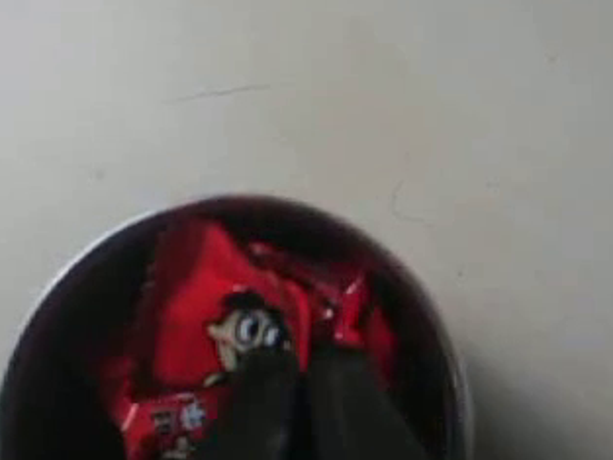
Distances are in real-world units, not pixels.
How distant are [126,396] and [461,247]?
97 mm

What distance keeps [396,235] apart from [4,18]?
111 mm

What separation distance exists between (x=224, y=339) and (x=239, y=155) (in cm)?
9.0

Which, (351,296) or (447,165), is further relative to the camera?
(447,165)

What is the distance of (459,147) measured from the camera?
222 mm

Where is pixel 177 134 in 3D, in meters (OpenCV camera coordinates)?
(-0.031, -0.023, 0.228)

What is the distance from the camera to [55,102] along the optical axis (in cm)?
23.2

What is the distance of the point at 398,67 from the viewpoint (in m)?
0.228

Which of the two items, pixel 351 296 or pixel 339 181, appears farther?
pixel 339 181

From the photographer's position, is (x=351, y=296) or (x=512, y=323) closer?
(x=351, y=296)

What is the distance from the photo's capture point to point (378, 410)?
100mm

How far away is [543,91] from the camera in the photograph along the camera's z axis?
22.4cm

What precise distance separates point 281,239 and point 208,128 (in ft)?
0.284

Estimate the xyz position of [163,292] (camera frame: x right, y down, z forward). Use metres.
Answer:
(-0.021, 0.009, 0.146)

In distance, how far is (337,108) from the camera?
227mm

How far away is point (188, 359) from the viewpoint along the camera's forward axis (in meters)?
0.144

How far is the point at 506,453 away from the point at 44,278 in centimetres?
10.9

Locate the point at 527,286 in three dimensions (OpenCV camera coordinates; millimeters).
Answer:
(49, 12, 214)

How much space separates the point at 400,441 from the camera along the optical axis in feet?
0.309

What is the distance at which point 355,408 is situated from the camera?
10.0 centimetres

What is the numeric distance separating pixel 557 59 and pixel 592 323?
0.062 m
